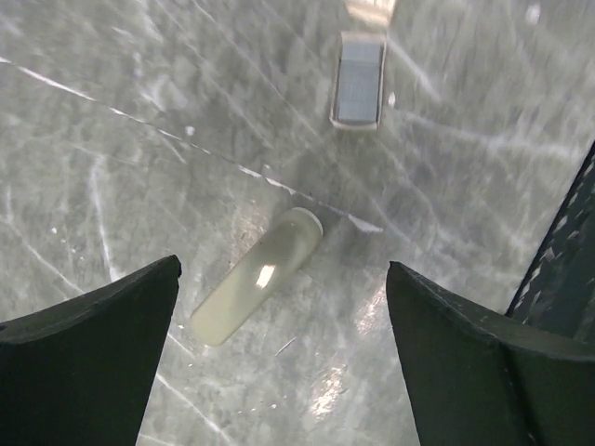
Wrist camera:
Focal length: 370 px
Depth reading at the spot at (573, 316)?
Answer: About 24.1 cm
Roughly how far is the spot at (206, 417) from the spot at (383, 140) in the actual scene?
Answer: About 23.9 cm
Depth reading at the spot at (222, 400)?
Answer: About 26.8 cm
What's the distance from my viewpoint to the spot at (383, 140)?
Answer: About 25.0 cm
For this image, determine the depth of the spot at (363, 161).
Answer: About 25.1 cm
Distance from camera to the spot at (442, 158): does it exceed 40 cm?
Answer: Nope
